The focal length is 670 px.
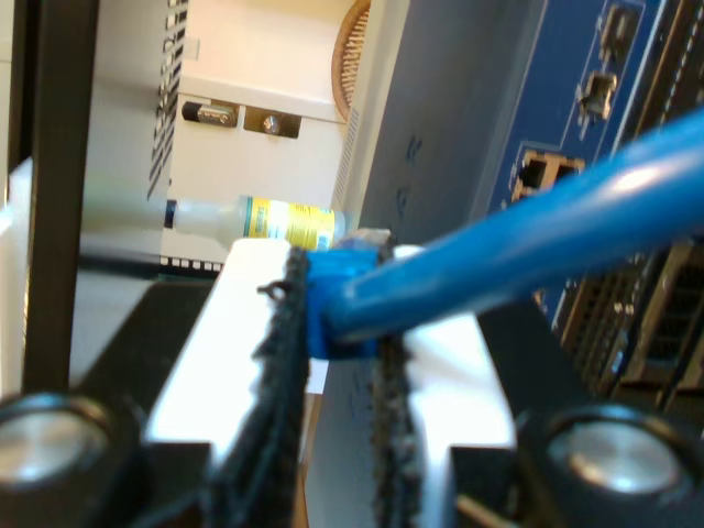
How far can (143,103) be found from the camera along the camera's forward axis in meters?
0.38

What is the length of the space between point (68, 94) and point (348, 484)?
30.1cm

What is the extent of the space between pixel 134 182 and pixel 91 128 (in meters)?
0.14

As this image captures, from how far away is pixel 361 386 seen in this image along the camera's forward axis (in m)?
0.43

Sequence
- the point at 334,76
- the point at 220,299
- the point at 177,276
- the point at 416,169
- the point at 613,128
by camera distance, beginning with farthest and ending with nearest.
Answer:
the point at 334,76, the point at 177,276, the point at 416,169, the point at 613,128, the point at 220,299

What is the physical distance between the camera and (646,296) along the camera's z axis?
27.8 cm

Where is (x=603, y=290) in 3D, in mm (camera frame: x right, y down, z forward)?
(100, 12, 277)

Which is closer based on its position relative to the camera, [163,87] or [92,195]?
[92,195]

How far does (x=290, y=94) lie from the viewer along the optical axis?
260.1 centimetres

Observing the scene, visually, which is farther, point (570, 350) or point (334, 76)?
point (334, 76)

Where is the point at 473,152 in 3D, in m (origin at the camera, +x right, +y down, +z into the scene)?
(0.048, -0.047, 0.286)

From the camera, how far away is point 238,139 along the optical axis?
263.4 cm

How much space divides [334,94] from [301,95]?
0.13 meters

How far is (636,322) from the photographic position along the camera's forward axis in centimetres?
28.2

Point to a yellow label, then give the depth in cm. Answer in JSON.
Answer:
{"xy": [270, 220], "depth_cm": 73.7}

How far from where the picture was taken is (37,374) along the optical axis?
10.63 inches

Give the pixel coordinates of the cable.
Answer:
[517,248]

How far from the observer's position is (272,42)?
8.349 feet

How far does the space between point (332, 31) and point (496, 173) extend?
2457 mm
